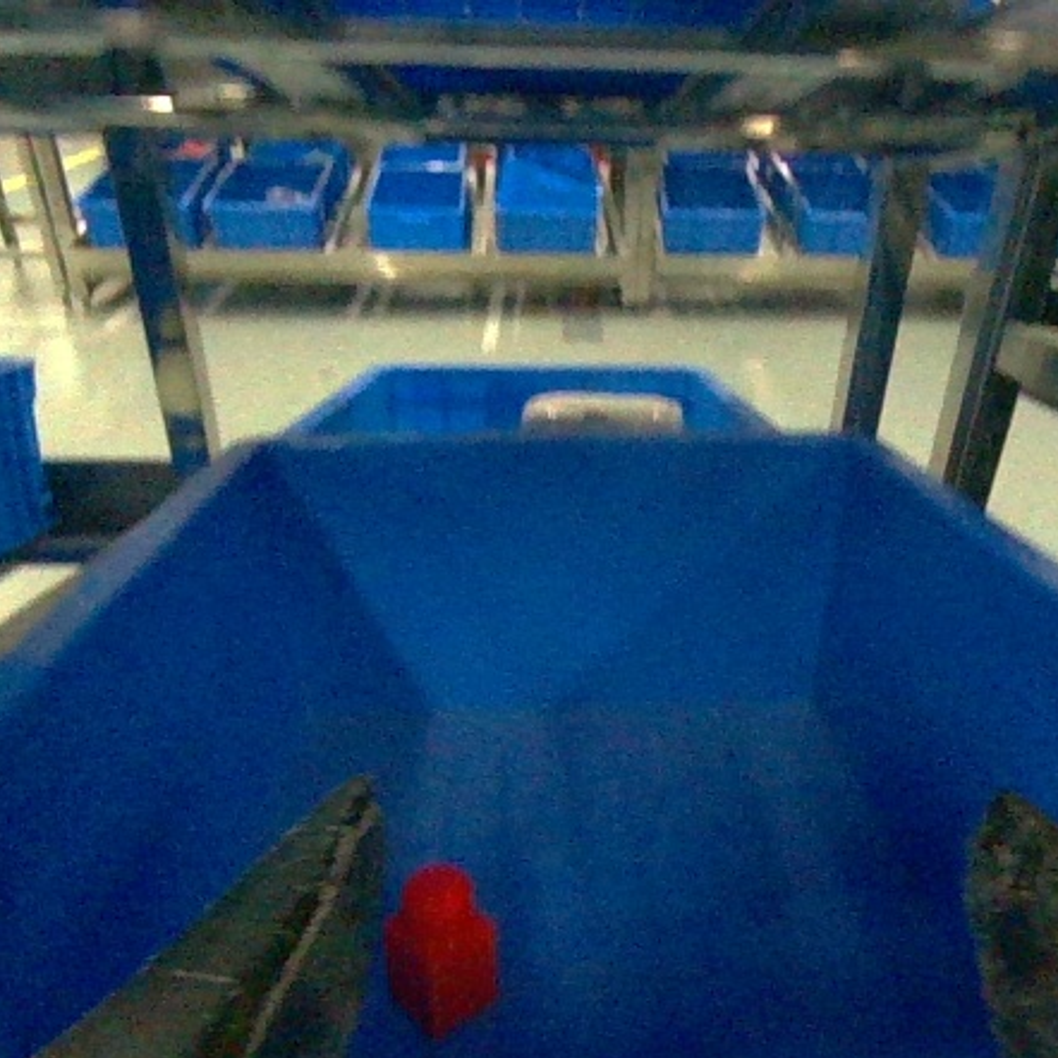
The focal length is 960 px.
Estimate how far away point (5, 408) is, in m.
0.876
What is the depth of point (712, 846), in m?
0.471
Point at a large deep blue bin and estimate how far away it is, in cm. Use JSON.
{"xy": [748, 807], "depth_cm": 50.0}
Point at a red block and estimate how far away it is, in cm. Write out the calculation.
Location: (439, 939)
Edges: (441, 865), (441, 1037)
Apparent span = 1037 - 865 = 172 px
Physical span: about 6.4 cm
Distance = focal length * physical span / apparent span = 960 * 6.4 / 172 = 35.7 cm
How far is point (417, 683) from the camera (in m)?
0.569
